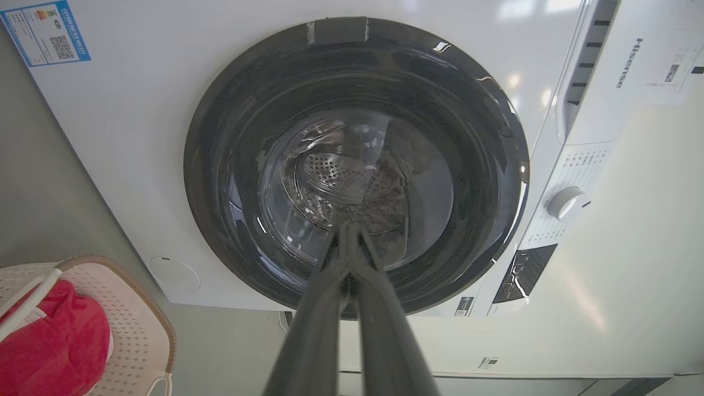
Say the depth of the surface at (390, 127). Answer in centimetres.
35.7 centimetres.
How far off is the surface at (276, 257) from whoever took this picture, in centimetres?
Estimated at 44.1 centimetres.
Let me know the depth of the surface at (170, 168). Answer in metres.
It's about 0.376 metres away.
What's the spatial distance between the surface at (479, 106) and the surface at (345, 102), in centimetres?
About 15.4 centimetres, straight-line.
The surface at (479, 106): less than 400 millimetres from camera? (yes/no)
yes
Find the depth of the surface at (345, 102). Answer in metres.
Somewhere near 0.323 metres.
